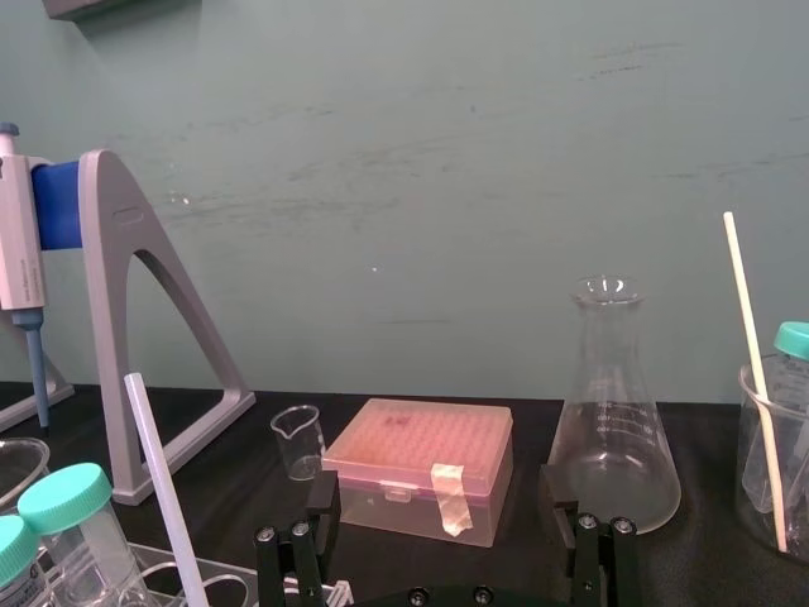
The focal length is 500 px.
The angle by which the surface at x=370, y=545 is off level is 0°.
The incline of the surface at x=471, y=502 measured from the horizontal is 85°.
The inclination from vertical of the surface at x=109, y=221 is 1°.
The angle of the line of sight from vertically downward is 70°.
